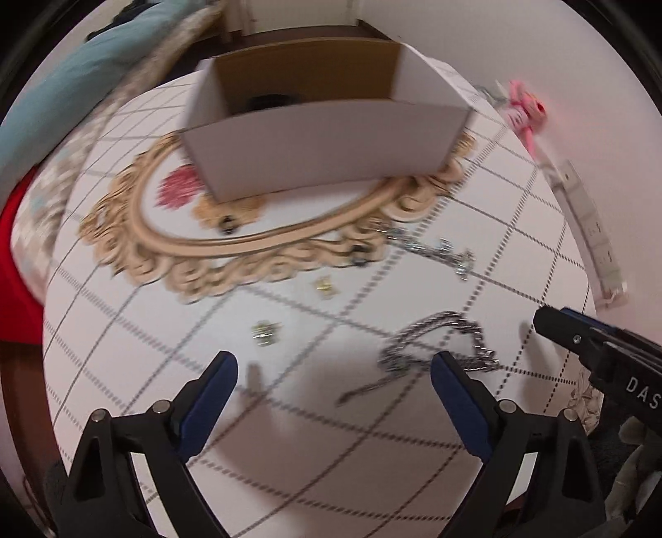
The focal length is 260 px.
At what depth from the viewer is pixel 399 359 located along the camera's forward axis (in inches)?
5.36

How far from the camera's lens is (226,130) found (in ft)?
0.347

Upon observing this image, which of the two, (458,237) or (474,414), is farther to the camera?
(458,237)

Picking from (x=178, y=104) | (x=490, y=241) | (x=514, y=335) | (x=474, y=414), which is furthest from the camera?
(x=178, y=104)

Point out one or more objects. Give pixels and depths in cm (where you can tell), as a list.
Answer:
- thinner silver necklace (435, 250)
- white tabletop (290, 414): 12.4 cm
- white cardboard box (327, 153): 14.2 cm
- silver chain bracelet (439, 348)

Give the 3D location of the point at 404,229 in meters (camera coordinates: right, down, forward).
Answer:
(0.047, -0.034, 0.161)

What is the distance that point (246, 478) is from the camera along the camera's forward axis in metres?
0.109

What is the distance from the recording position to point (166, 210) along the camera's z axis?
161mm

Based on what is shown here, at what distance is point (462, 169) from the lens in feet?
0.604

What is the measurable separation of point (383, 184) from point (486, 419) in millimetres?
160

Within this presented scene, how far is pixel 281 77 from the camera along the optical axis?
0.552 feet

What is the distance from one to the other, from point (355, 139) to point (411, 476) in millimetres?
204

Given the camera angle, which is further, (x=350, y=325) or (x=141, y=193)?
(x=141, y=193)

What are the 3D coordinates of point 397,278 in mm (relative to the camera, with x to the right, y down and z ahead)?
(39, -1, 151)

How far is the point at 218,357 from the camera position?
10.0 cm

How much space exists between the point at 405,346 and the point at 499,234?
119 millimetres

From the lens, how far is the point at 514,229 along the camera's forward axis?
0.553 ft

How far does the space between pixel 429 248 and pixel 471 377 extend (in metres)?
0.088
